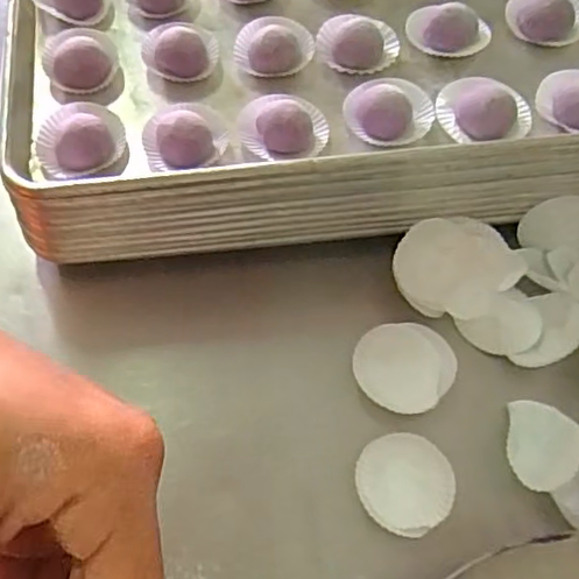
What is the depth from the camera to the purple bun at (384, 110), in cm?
47.7
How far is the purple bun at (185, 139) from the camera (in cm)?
47.0
